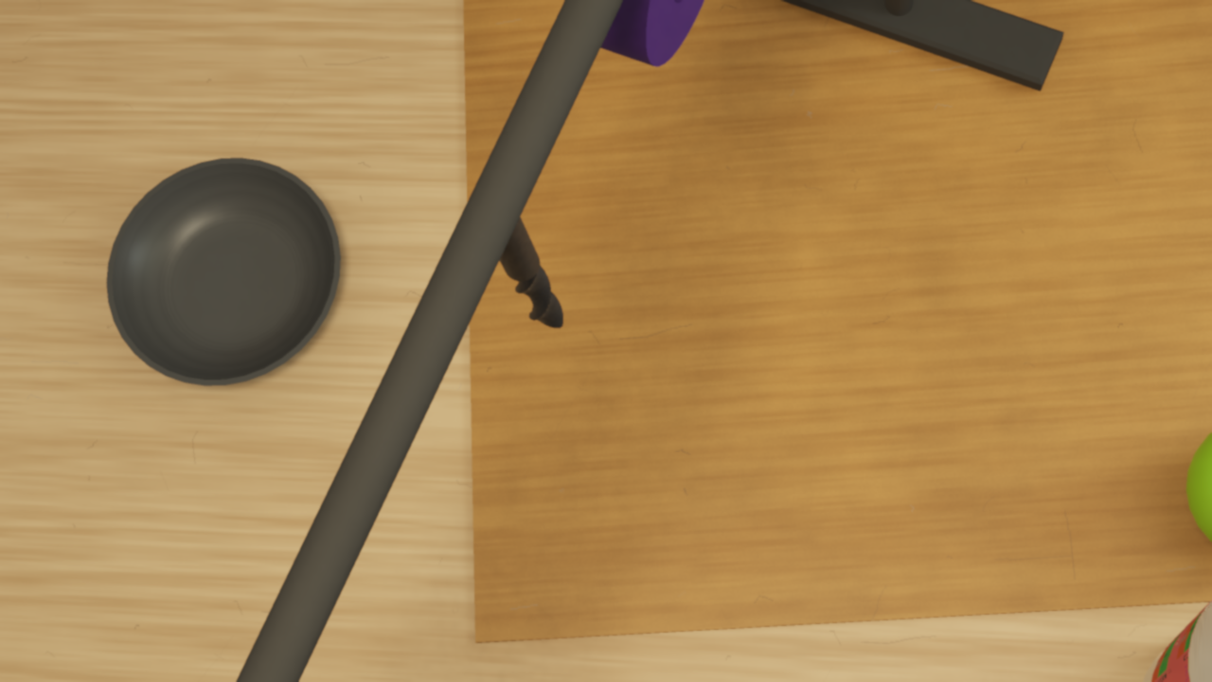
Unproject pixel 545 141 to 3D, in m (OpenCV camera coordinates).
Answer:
(-0.015, -0.051, 0.525)

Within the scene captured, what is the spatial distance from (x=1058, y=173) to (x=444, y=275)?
548mm

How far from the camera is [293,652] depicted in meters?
0.492

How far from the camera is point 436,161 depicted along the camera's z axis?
1036 mm

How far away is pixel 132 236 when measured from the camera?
1.023m

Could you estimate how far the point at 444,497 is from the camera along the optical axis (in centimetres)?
98.6

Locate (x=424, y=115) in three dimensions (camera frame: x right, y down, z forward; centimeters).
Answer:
(-9.2, -11.5, 104.5)

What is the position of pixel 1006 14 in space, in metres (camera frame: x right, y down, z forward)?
(0.196, -0.160, 1.007)

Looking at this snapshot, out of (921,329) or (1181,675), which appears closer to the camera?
(1181,675)

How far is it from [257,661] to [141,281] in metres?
0.563

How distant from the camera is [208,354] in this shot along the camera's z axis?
1.014 metres

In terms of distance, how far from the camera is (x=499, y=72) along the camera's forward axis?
1044mm

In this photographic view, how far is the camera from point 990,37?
1.005 meters

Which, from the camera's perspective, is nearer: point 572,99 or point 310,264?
point 572,99

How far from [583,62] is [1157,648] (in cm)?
51.5

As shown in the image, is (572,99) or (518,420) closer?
(572,99)

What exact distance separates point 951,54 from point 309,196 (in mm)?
323

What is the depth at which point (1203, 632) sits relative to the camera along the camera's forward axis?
747 mm

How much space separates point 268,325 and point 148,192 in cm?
9.0

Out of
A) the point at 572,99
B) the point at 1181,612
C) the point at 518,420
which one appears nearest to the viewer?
the point at 572,99

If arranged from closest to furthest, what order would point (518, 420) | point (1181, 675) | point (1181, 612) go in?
1. point (1181, 675)
2. point (1181, 612)
3. point (518, 420)

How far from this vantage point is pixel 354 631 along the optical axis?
97.2cm

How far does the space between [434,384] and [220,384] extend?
501 millimetres
